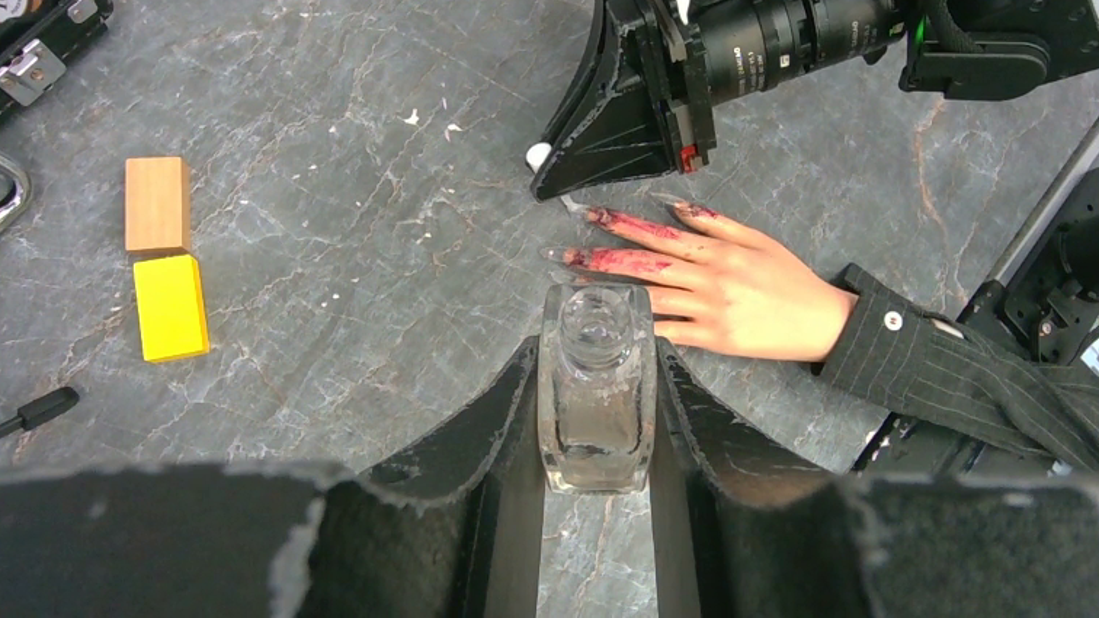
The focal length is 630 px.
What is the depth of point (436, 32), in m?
0.404
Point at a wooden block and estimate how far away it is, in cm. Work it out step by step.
Pixel: (157, 202)
Edges: (156, 157), (157, 252)
Size in pixels = √((157 - 156)² + (252 - 157)²) = 95 px
Physical size ≈ 5.1 cm
Depth = focal length · physical size / size in pixels = 630 · 5.1 / 95 = 33.8 cm
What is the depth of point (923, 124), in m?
0.508
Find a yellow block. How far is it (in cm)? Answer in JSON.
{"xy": [172, 306], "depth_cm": 30.7}
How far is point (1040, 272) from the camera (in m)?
0.487
